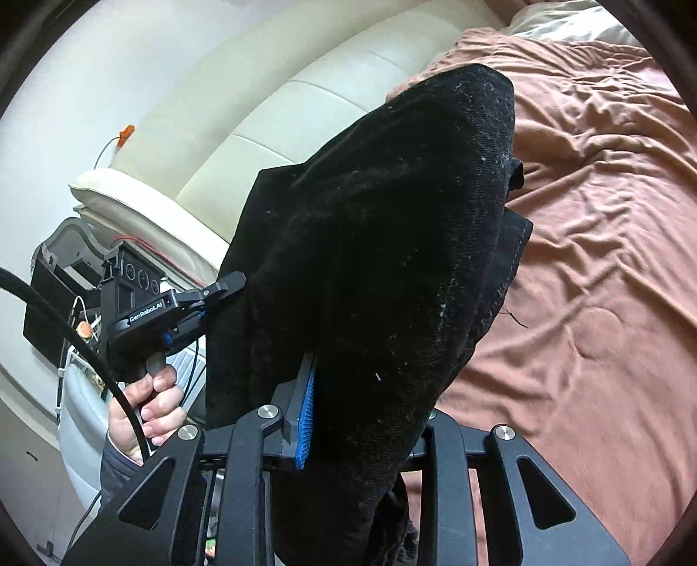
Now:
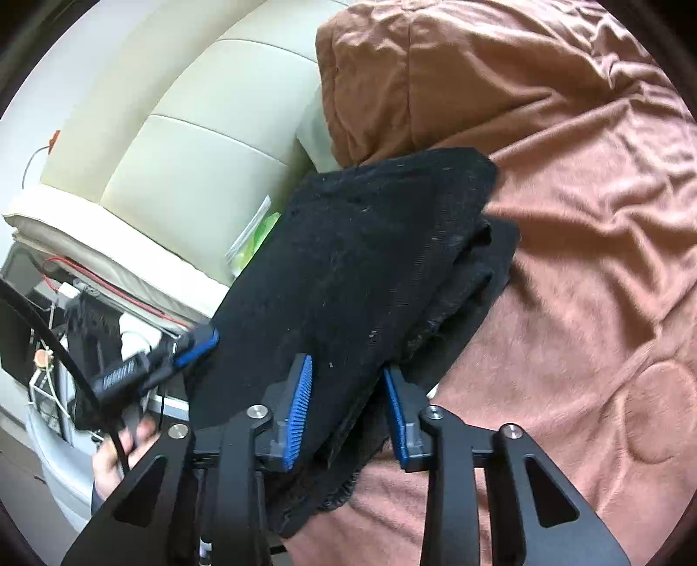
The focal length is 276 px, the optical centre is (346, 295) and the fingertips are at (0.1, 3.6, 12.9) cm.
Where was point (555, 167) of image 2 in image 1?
[535, 214]
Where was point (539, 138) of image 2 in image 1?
[526, 197]
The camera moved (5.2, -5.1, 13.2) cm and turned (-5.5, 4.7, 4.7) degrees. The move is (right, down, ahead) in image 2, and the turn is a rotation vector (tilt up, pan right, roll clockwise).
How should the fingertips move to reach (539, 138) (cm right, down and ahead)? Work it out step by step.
Match in image 1: (526, 197)
Lens distortion: too large to triangulate
Depth by eye ≈ 15.2 cm
Right of the camera ≈ 15.5 cm
Down from the camera ≈ -12.6 cm
Offset = (right, down, depth) - fingertips = (15.5, -12.6, 15.2) - (0.1, 3.6, 12.9) = (15.4, -16.2, 2.3) cm
Between the fingers? no
